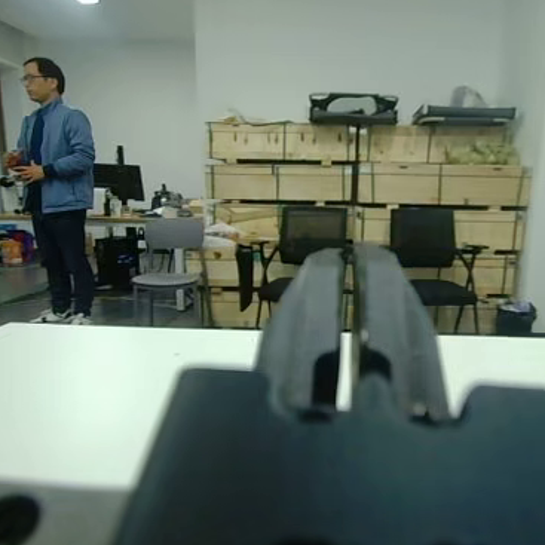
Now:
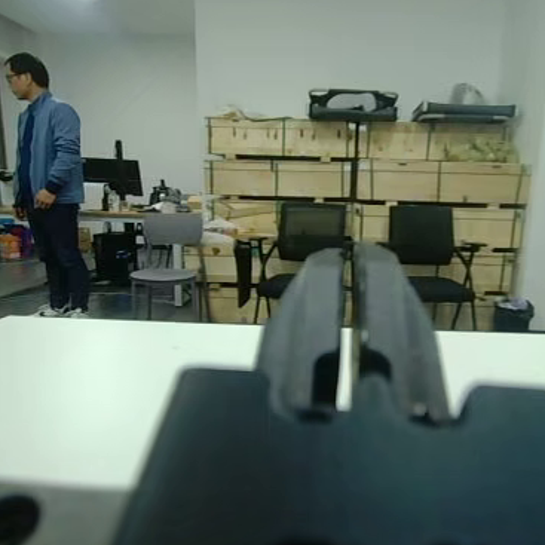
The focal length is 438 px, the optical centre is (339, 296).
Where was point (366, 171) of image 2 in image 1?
[366, 174]
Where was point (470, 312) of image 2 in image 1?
[472, 315]
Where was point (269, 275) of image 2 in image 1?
[270, 279]
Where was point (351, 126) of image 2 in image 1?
[351, 130]
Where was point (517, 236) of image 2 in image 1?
[519, 238]
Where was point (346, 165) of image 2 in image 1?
[347, 169]
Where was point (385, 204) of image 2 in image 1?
[386, 207]
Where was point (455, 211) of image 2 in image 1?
[456, 214]
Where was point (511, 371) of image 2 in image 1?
[515, 376]
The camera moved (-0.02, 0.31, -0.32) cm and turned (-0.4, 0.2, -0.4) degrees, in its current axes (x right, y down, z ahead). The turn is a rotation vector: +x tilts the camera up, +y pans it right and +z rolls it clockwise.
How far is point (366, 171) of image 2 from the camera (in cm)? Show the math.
In image 1: (366, 174)
Lens distortion: small
Without the rotation = (366, 174) rotated by (0.4, -0.2, 0.4) degrees = (365, 171)
Parallax in x = 365 − 366 = -1 px, too small to triangulate
Depth by eye ≈ 267.8 cm
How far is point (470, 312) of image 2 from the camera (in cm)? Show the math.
In image 1: (472, 315)
Lens distortion: small
Without the rotation = (472, 315) rotated by (0.4, -0.2, 0.4) degrees = (470, 313)
Parallax in y = 313 − 312 = 1 px, too small to triangulate
Depth by eye ≈ 256.9 cm
